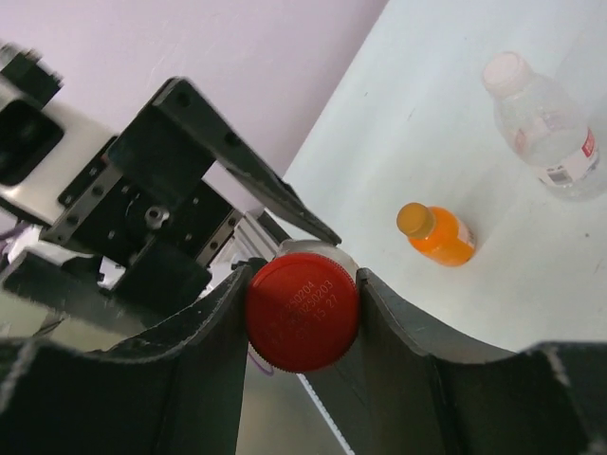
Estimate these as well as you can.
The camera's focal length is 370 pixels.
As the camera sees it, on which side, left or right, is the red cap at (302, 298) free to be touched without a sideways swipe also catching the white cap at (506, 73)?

left

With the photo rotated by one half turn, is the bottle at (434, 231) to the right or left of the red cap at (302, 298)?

left

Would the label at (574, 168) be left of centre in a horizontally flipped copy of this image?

yes

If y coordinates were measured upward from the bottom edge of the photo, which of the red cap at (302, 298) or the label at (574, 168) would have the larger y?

the label

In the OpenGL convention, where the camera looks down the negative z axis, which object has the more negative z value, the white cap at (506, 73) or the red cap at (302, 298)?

the white cap

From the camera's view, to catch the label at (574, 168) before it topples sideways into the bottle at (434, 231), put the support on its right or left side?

left

